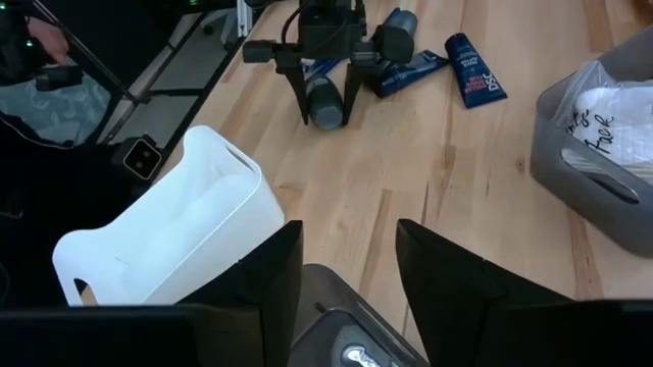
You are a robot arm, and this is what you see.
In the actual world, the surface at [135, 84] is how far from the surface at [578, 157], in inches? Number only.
105.3
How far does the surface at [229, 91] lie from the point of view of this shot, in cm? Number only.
53.2
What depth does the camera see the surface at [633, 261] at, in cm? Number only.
25.3
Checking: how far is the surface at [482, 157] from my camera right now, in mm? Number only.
340
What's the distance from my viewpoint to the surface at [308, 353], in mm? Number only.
278
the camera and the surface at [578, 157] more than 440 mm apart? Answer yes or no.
No.
